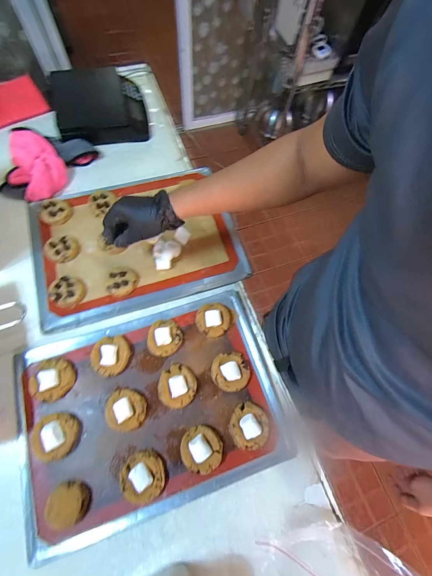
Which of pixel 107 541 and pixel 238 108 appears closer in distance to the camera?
pixel 107 541

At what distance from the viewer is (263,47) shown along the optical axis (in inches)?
63.46

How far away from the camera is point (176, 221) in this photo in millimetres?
453

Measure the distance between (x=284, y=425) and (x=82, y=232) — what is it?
23.77 inches

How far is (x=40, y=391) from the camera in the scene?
0.49 m

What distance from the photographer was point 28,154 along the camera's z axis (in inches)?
26.09

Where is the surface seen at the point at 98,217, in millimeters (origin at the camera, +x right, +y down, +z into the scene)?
(-280, -167, 643)

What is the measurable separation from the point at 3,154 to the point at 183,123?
1.56 m

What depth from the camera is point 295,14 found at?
1046mm

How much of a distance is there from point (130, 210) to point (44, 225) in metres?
0.30

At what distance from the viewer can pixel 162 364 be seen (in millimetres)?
532

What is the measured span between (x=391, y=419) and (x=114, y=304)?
50.3 cm

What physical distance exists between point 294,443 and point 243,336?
215 millimetres

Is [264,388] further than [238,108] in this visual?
No

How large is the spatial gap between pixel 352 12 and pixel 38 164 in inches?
71.99

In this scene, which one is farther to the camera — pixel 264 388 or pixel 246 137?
pixel 246 137

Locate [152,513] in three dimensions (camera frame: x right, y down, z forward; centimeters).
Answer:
(-10.4, 37.3, 44.7)

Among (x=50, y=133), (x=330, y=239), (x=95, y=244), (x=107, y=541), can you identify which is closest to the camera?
(x=107, y=541)

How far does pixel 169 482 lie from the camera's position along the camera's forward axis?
45.7cm

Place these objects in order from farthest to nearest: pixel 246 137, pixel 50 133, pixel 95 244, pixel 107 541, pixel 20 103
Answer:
pixel 246 137 > pixel 20 103 > pixel 50 133 > pixel 95 244 > pixel 107 541

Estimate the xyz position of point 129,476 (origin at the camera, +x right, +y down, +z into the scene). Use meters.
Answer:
(-0.144, 0.313, 0.449)

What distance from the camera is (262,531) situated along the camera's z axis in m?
0.44

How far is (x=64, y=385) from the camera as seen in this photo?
0.50 meters
